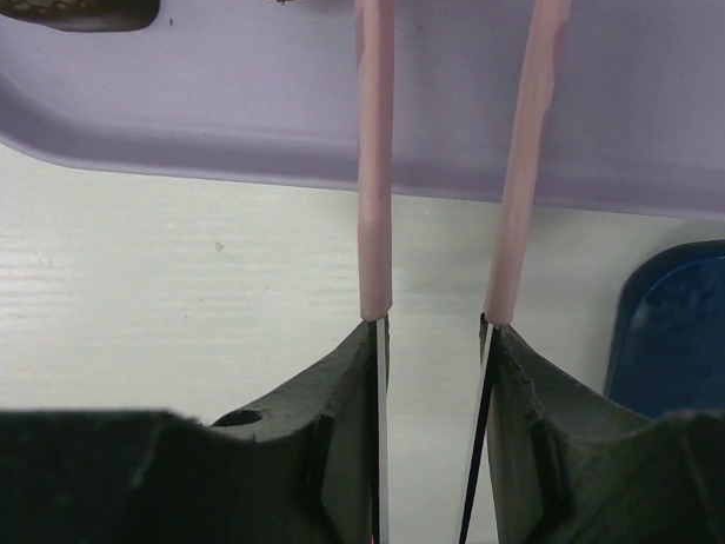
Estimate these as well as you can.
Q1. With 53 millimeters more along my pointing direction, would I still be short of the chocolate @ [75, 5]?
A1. no

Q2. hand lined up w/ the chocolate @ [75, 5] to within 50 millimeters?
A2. no

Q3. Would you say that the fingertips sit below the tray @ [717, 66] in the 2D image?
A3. yes

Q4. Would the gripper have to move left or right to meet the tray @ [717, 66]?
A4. right

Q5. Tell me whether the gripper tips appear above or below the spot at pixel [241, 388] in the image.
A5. above

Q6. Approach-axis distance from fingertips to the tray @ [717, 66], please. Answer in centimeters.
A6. 4.4 centimeters

